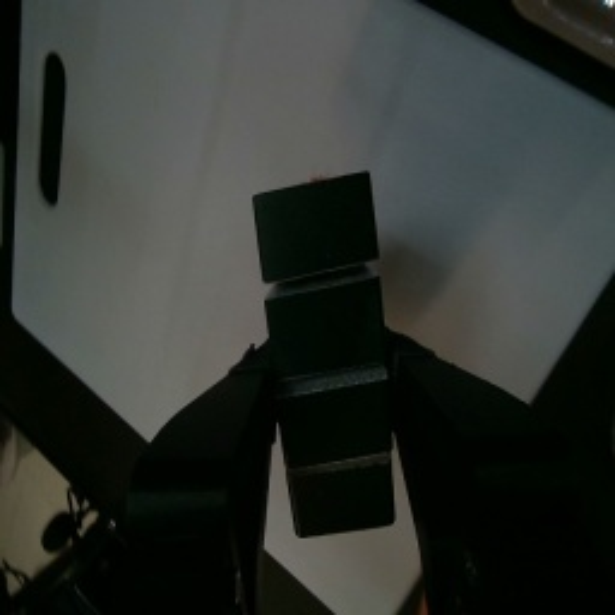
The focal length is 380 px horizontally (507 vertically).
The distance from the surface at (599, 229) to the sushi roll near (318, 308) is 14.0 centimeters.
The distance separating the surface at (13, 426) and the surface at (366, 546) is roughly 37.2 centimeters.
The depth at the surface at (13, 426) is 38.5 centimeters.
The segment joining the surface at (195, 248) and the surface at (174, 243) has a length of 1.9 centimeters.
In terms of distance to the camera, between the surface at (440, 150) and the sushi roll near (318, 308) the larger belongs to the surface at (440, 150).
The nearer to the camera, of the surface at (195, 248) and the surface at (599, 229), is the surface at (599, 229).
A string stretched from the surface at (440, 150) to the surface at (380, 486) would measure 12.8 centimeters.
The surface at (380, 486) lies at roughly 11.6 centimeters from the camera.
